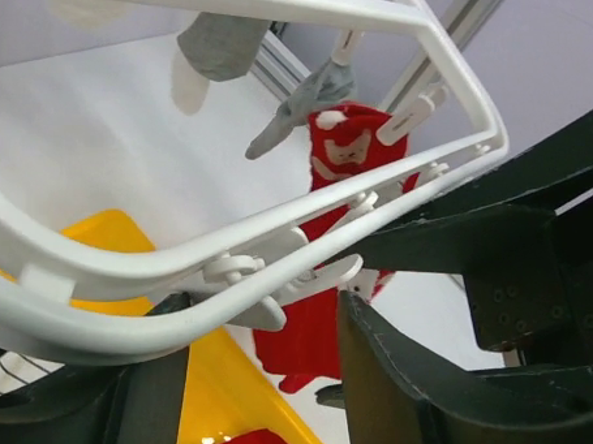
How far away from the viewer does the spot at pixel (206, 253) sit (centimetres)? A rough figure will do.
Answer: Approx. 12 centimetres
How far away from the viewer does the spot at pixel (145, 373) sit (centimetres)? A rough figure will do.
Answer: Approx. 9 centimetres
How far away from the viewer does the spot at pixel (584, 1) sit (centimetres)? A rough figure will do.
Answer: Approx. 67 centimetres
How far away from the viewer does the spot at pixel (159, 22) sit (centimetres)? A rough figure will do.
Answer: Approx. 79 centimetres
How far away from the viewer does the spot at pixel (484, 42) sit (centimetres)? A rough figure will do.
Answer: Approx. 76 centimetres
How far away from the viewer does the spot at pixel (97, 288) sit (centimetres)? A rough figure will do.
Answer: Approx. 10 centimetres
